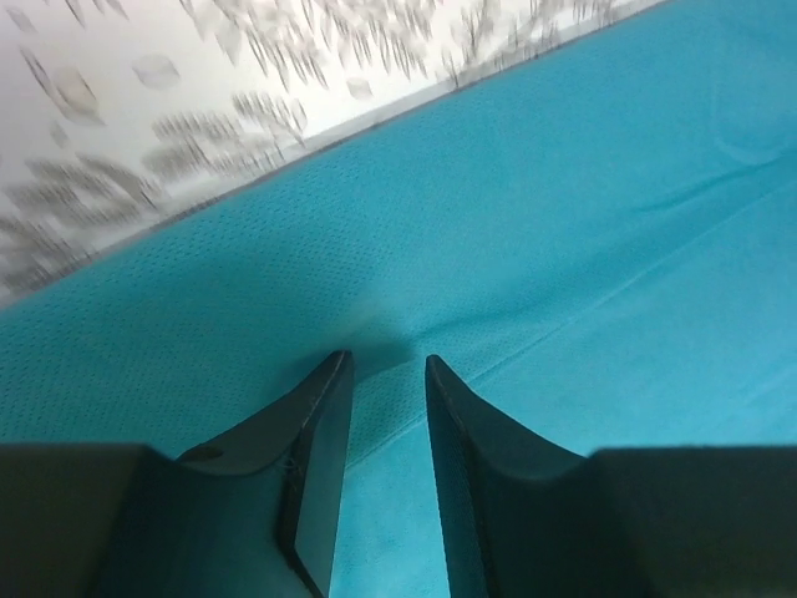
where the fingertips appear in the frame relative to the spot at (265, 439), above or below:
Above
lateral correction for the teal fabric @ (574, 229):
Right
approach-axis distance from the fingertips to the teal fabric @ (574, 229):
0.047 m
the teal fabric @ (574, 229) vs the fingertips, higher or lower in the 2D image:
Higher
